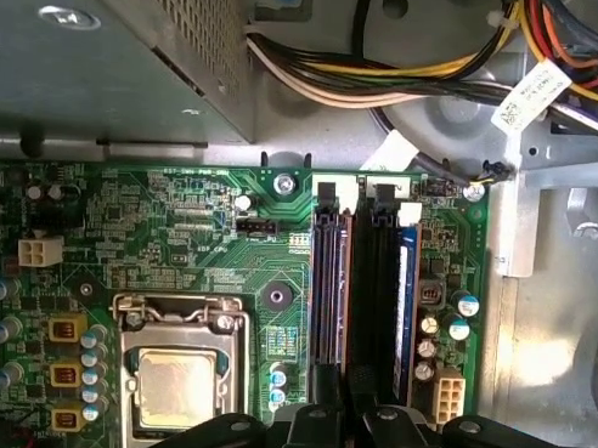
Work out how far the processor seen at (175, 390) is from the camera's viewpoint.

18.5 cm

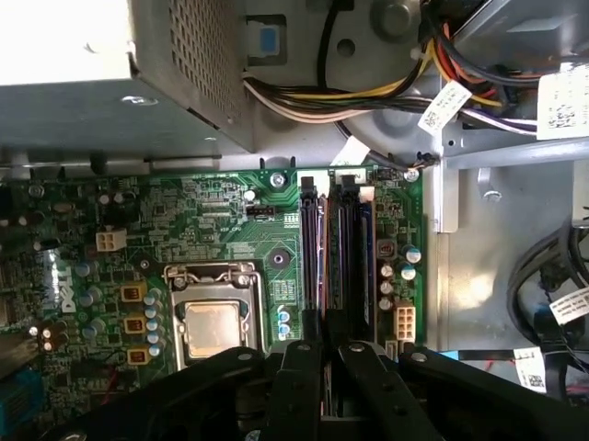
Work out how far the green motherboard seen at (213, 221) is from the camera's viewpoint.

19.9 cm

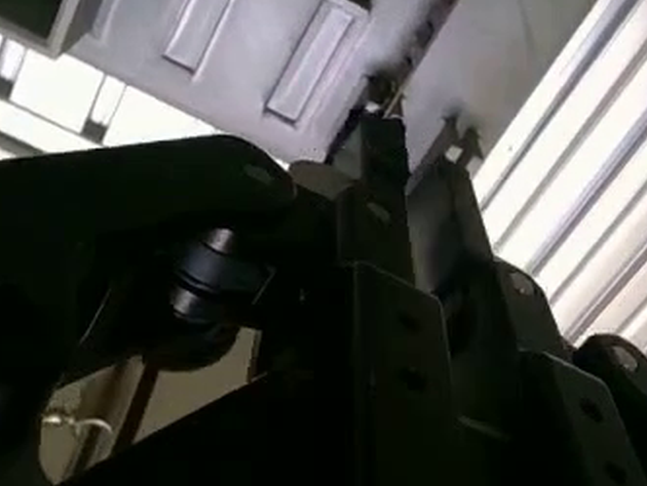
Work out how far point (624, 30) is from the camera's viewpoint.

28.9 cm

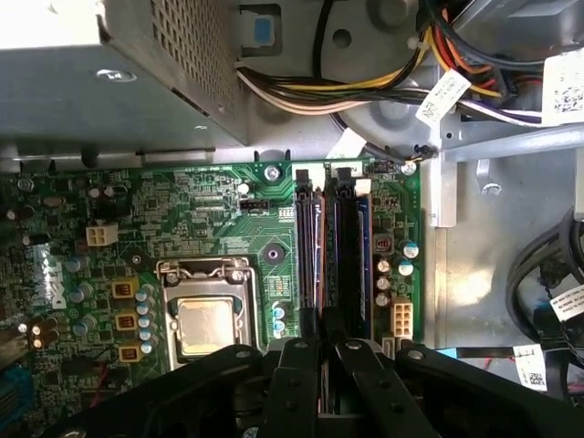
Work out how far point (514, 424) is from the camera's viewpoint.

8.1 cm

